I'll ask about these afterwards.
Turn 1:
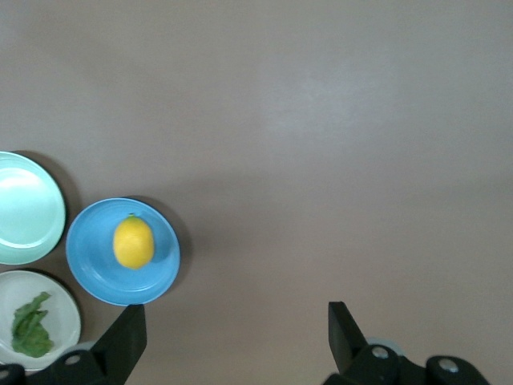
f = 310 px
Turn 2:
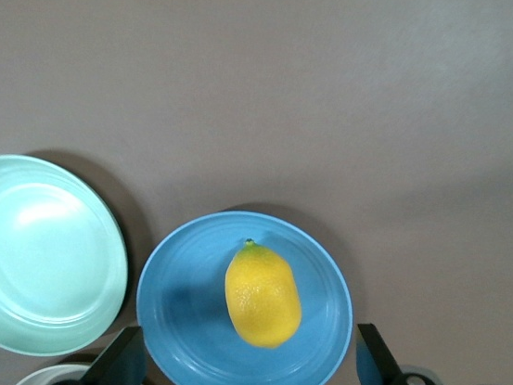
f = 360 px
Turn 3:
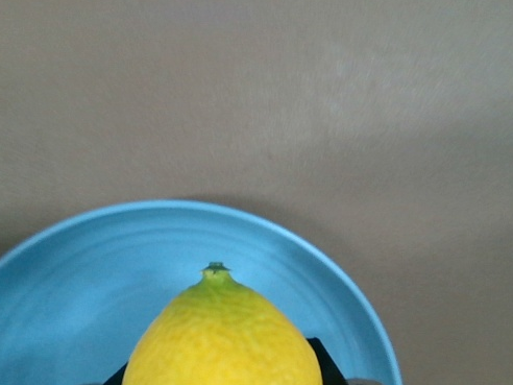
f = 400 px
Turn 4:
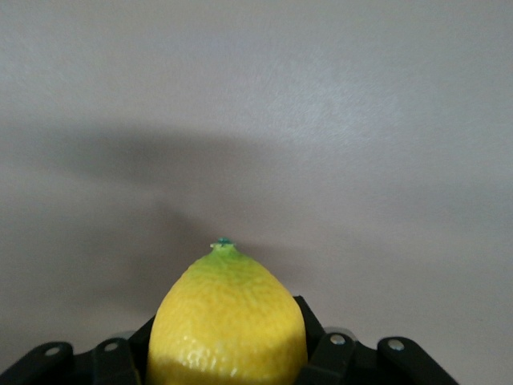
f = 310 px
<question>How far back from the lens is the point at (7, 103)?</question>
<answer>19.7 centimetres.</answer>
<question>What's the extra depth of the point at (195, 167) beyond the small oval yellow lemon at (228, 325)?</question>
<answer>10.6 centimetres.</answer>
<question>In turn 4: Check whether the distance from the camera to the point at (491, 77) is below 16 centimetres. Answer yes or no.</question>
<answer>No.</answer>
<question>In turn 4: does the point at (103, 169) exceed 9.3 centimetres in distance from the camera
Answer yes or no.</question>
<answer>Yes.</answer>
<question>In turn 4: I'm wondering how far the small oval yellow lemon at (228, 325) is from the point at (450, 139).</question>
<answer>19.5 centimetres.</answer>
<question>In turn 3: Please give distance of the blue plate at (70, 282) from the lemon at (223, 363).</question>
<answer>9.1 centimetres.</answer>
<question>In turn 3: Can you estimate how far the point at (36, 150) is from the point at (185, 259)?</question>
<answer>7.9 centimetres.</answer>
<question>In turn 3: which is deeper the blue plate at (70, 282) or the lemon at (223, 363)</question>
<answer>The blue plate.</answer>
